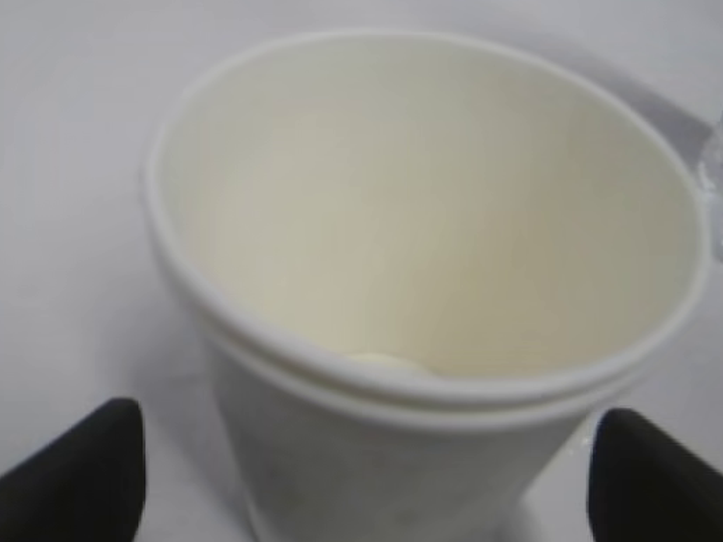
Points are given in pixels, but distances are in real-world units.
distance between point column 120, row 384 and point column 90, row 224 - 5.8cm.
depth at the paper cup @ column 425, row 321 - 14.7cm.
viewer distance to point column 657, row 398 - 16.5cm.
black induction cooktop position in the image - No black induction cooktop visible.
